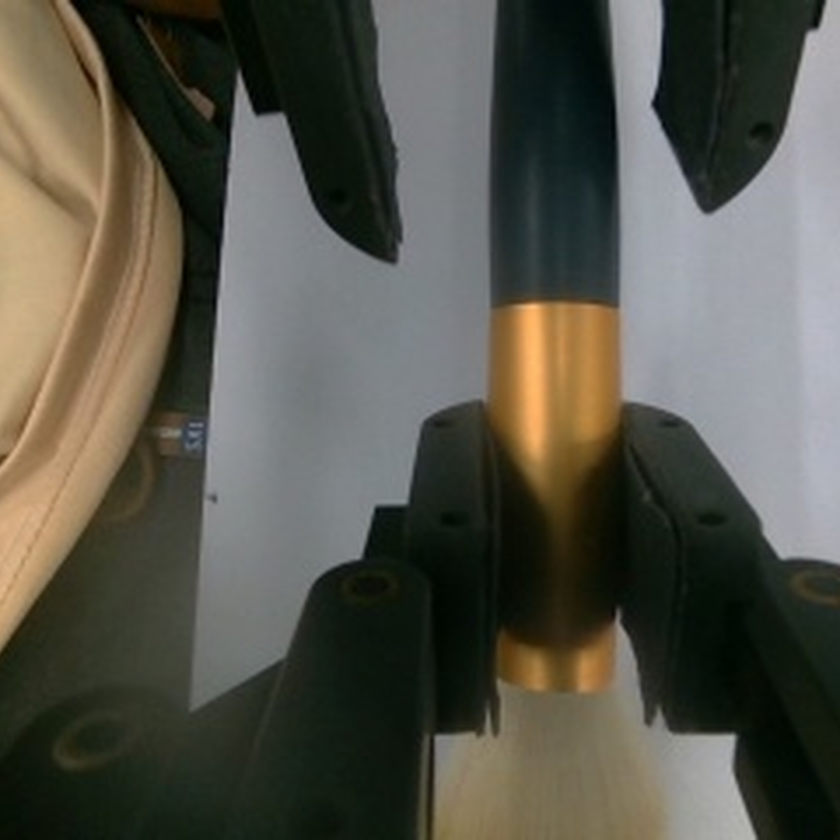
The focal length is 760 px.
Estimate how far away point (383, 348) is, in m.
0.160
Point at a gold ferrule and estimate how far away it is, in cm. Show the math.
Location: (558, 341)
Endpoints: (553, 302), (553, 687)
Apparent size = 687 - 302 = 385 px
Physical size ≈ 4.2 cm
Depth = focal length × physical size / apparent size = 760 × 4.2 / 385 = 8.3 cm
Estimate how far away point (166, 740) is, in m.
0.055
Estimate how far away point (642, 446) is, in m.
0.082
